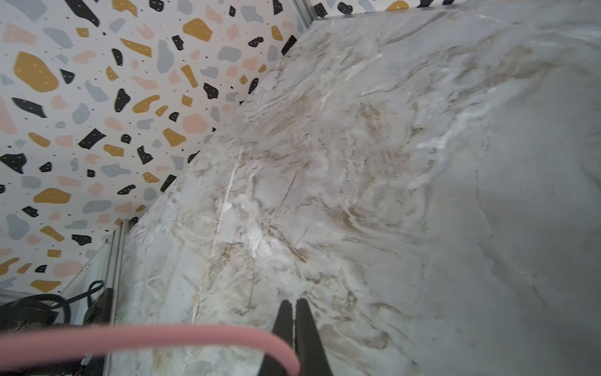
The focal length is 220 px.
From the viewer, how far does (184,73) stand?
0.54 meters

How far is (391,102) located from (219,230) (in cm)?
30.6

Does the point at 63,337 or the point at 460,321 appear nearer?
the point at 63,337

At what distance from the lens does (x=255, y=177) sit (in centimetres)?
37.1

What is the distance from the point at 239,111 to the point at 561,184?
0.54 meters

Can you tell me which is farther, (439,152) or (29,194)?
(29,194)

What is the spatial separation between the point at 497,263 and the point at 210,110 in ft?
2.07

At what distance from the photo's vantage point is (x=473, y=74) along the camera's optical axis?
0.25 metres

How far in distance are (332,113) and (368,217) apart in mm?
177

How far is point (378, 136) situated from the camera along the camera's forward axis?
27.7cm

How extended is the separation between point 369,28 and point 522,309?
43.1 cm

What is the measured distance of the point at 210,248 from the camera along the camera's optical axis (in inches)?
13.57

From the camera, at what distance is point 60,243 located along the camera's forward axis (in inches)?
22.03

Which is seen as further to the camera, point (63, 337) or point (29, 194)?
point (29, 194)

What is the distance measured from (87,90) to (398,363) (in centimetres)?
68.4

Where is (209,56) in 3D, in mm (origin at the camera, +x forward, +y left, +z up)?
(546, 229, 306)

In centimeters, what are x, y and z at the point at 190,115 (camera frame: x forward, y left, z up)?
(58.0, 29.3, 18.0)

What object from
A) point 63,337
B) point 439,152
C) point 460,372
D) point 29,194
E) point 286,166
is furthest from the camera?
point 29,194

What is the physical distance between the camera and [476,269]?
6.66 inches

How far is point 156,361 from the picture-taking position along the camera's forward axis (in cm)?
29.1

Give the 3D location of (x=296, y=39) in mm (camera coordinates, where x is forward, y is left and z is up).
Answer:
(630, 12, 397)

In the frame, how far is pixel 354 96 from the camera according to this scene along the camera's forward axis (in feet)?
1.10

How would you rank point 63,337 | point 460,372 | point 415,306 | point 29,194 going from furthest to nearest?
1. point 29,194
2. point 415,306
3. point 460,372
4. point 63,337
